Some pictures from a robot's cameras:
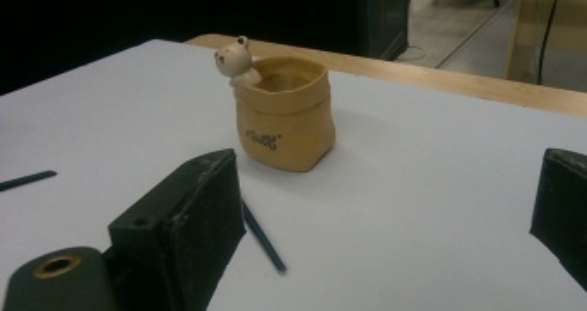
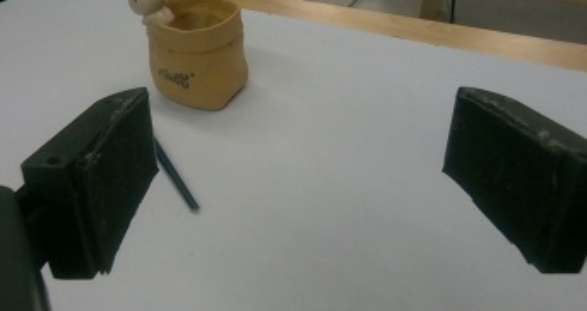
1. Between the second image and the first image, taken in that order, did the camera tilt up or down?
up
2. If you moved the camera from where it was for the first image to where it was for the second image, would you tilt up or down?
down
